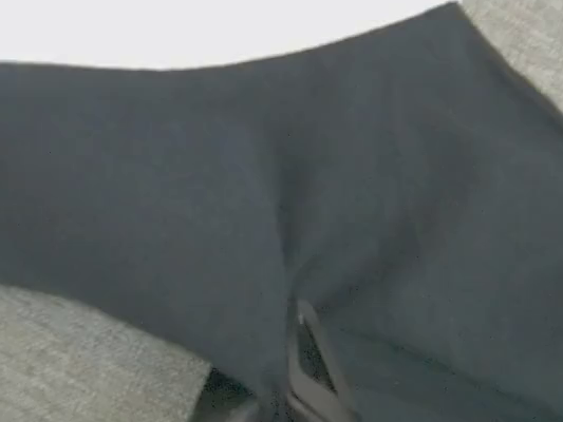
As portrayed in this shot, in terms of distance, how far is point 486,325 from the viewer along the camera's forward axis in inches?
4.76

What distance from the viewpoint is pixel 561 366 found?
0.119 m

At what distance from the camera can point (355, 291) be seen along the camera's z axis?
12.1cm

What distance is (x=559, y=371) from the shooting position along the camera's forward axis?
0.391 feet
